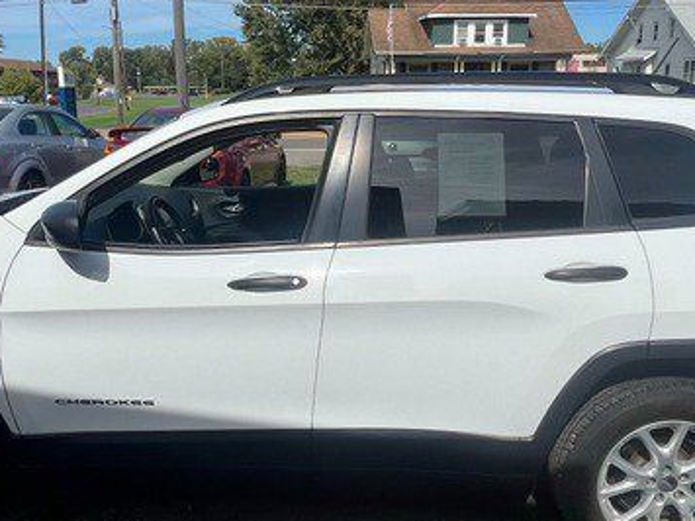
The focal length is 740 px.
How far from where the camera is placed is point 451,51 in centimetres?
4311

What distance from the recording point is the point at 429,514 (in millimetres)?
3198

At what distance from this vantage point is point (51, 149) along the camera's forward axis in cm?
1063

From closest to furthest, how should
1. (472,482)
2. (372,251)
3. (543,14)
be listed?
(372,251) → (472,482) → (543,14)

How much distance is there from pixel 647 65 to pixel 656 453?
2029 inches

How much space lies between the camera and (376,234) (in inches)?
107

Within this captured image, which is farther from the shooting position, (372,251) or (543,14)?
(543,14)

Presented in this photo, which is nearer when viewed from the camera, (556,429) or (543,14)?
(556,429)

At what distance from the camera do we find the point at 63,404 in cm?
278

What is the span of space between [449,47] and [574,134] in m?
42.7

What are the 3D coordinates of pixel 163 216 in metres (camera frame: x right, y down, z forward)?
(-0.86, -0.21, 3.43)

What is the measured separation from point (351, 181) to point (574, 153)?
32.6 inches

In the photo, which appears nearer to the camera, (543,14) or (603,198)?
(603,198)

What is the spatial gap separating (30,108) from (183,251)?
9.20 m

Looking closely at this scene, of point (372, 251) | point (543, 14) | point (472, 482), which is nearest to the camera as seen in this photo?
point (372, 251)

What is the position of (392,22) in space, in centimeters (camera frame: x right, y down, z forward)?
(262, -1396, 4372)

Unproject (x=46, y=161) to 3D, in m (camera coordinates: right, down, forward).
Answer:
(-4.34, -1.42, 10.50)

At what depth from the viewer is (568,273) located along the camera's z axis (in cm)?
261

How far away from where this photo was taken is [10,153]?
9.74 metres

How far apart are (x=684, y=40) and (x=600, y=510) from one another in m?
48.2

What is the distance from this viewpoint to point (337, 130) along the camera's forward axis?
9.15 feet

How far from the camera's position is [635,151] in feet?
9.05

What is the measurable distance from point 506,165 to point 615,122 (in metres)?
0.42
